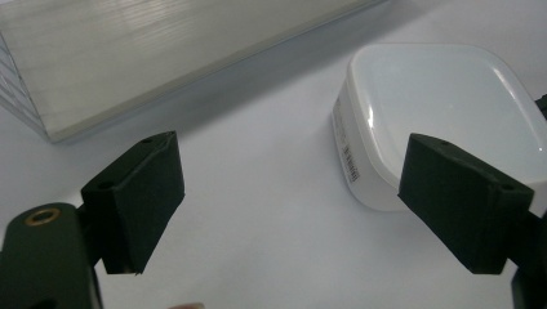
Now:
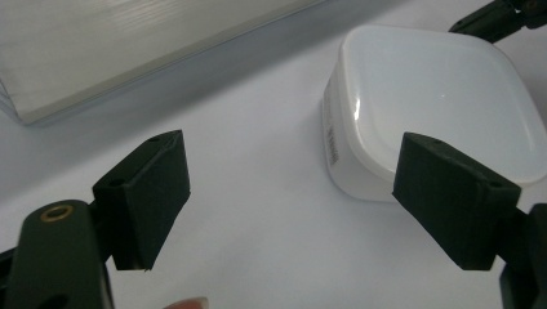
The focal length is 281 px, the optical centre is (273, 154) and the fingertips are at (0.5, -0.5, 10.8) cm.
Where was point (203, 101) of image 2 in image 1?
[218, 117]
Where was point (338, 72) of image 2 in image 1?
[348, 87]
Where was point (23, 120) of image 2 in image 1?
[52, 138]
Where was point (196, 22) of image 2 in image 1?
[212, 43]
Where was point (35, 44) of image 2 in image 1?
[63, 67]
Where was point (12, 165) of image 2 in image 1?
[41, 180]
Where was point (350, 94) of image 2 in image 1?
[362, 105]
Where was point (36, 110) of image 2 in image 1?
[64, 128]
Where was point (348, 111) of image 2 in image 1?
[363, 120]
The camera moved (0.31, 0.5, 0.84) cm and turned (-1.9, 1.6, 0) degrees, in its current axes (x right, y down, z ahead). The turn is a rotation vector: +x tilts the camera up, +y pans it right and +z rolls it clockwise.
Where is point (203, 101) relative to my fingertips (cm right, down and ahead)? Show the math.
Same point in image 1: (218, 117)
Lens distortion: small
Without the rotation = (218, 117) rotated by (1.9, -1.6, 0) degrees = (210, 107)
Parallax in x = 210 - 203 = 7 px, too small to triangulate
Estimated depth ≈ 22.3 cm
Right of the camera = (x - centre x) · depth / focal length = (203 - 273) · 22.3 / 281 = -5.6 cm
Down from the camera = (y - centre y) · depth / focal length = (101 - 154) · 22.3 / 281 = -4.2 cm
Offset = (right, down, depth) - fingertips = (-5.6, -4.2, 22.3) - (0.5, -0.5, 10.8) = (-6.1, -3.7, 11.5) cm
If I closed now, would that point be between the fingertips? no
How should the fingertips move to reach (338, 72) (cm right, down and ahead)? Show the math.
Same point in image 1: (348, 87)
Lens distortion: small
Without the rotation = (348, 87) rotated by (1.9, -1.6, 0) degrees = (340, 78)
Parallax in y = 78 - 72 = 6 px, too small to triangulate
Estimated depth ≈ 18.1 cm
Right of the camera = (x - centre x) · depth / focal length = (338 - 273) · 18.1 / 281 = 4.2 cm
Down from the camera = (y - centre y) · depth / focal length = (72 - 154) · 18.1 / 281 = -5.3 cm
Offset = (right, down, depth) - fingertips = (4.2, -5.3, 18.1) - (0.5, -0.5, 10.8) = (3.7, -4.8, 7.3) cm
If I closed now, would that point be between the fingertips? no
